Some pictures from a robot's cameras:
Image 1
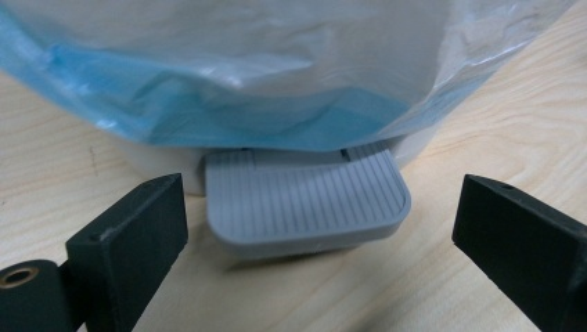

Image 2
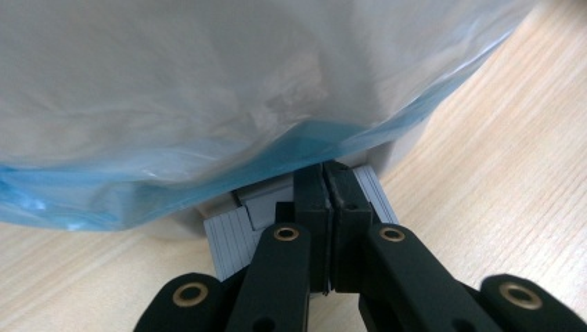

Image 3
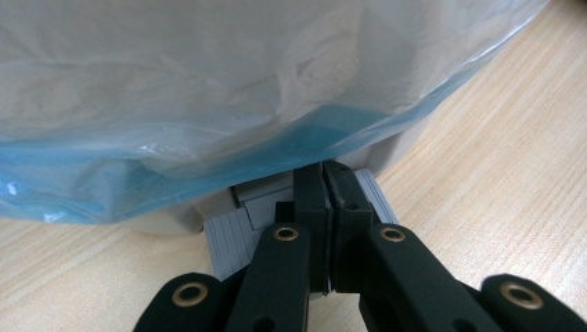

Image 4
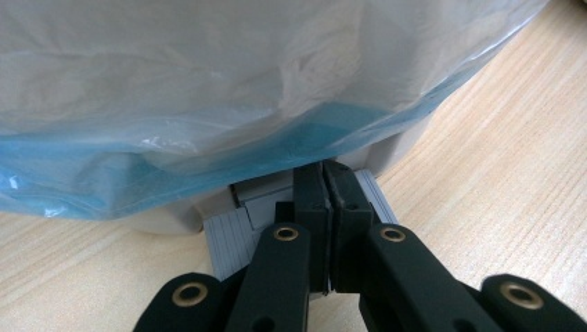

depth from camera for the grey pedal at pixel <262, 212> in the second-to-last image 10.1 centimeters
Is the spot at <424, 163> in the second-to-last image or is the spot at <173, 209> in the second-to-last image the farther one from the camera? The spot at <424, 163> in the second-to-last image
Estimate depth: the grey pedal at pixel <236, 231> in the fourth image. 10.3 centimeters
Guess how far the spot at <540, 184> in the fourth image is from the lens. 13.0 centimeters
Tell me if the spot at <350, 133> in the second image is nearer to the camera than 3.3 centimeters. No
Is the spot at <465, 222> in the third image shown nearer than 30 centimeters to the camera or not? Yes
